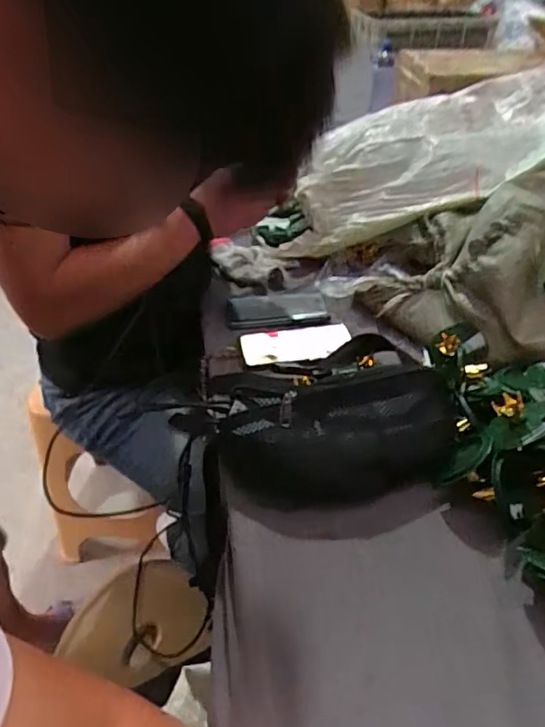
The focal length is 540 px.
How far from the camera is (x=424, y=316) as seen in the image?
0.786 meters

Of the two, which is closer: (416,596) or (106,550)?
(416,596)

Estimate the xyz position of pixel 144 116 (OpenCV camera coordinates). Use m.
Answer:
(-0.065, -0.125, 0.271)

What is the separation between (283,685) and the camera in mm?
446

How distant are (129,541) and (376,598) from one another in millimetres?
914

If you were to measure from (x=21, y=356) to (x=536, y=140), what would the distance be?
5.064ft

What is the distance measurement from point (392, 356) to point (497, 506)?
0.806ft

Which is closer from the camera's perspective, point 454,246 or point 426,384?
point 426,384

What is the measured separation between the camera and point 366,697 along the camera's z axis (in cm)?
43.1

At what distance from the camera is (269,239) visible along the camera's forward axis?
40.65 inches

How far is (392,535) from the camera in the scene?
53.2 centimetres

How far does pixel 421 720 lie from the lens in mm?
415

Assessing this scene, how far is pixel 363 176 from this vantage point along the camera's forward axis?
99.6 cm

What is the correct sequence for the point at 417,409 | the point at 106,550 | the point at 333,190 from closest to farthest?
1. the point at 417,409
2. the point at 333,190
3. the point at 106,550

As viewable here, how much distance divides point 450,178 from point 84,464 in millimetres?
1136

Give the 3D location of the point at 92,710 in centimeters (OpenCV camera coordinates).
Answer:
(-9.1, 17.6, 27.1)

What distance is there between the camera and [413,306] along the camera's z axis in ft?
2.619

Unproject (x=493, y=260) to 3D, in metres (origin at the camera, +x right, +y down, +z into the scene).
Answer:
(0.288, -0.135, 0.698)

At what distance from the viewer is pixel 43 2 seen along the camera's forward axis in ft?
0.662

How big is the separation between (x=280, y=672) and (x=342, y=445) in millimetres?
228

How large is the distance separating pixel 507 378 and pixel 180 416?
17.78 inches

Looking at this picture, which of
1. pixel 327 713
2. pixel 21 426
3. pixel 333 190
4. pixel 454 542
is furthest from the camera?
pixel 21 426

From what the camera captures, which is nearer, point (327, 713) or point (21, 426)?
point (327, 713)
